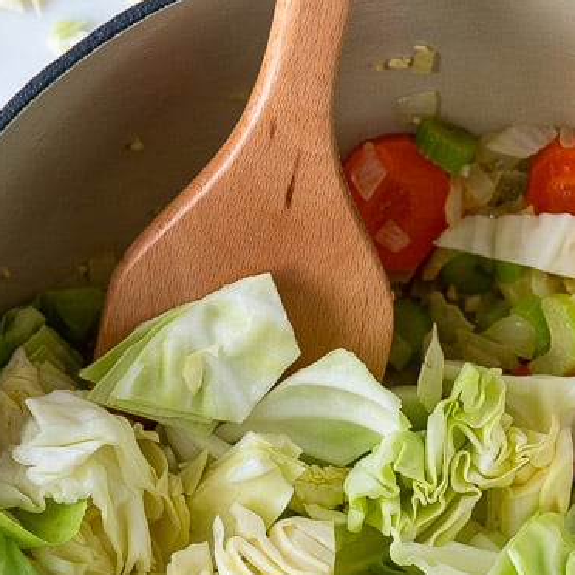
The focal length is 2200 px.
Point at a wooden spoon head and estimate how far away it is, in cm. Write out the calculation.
Location: (261, 243)
Edge pixels: (135, 240), (382, 268)
Apparent size = √((382 − 135)² + (268 − 240)²) = 249 px
Physical size ≈ 5.8 cm
Distance from the camera = focal length × physical size ÷ apparent size = 2200 × 5.8 ÷ 249 = 51.2 cm
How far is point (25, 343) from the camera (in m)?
0.520
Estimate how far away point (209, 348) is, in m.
0.510
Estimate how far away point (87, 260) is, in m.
0.544
